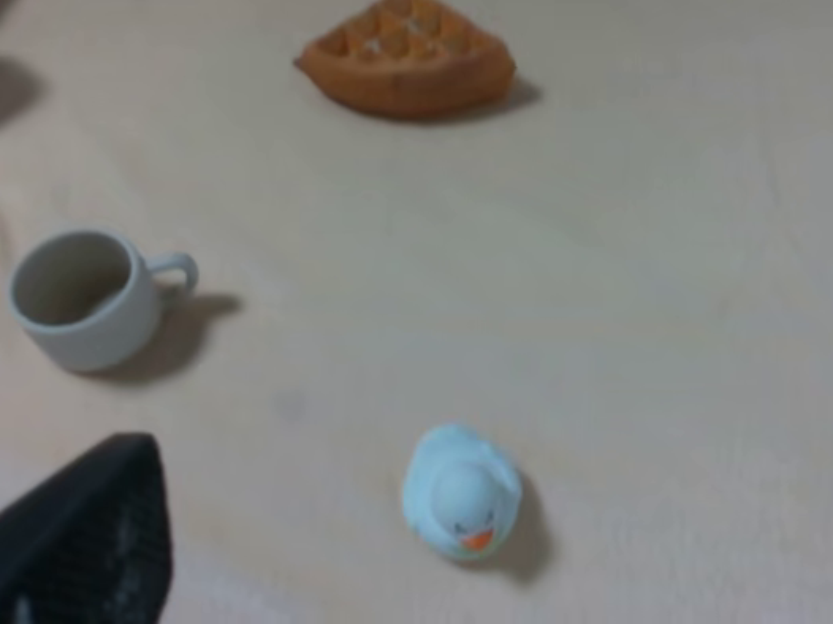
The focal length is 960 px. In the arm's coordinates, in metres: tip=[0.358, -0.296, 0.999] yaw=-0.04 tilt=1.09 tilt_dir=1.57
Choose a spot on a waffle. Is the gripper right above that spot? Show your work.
Waffle: at (407, 60)
Going straight down, the gripper lands: below the picture
Gap right in the picture ≈ -0.057 m
Gap up in the picture ≈ 0.330 m
Picture right, in the arm's axes = (cos(yaw), sin(yaw)) = (cos(-0.04), sin(-0.04)) = (0.999, -0.040)
Picture up, in the arm's axes = (-sin(yaw), cos(yaw)) = (0.040, 0.999)
Move = gap right · picture right + gap up · picture up = -0.057 · (0.999, -0.040) + 0.330 · (0.040, 0.999) = (-0.044, 0.332) m
Target = tip + move = (0.358, -0.296) + (-0.044, 0.332) = (0.314, 0.036) m
Distance to move = √((-0.044)² + 0.332²) = 0.335 m
Lined up (within 0.02 m)? 0.335 ≥ 0.02, so no
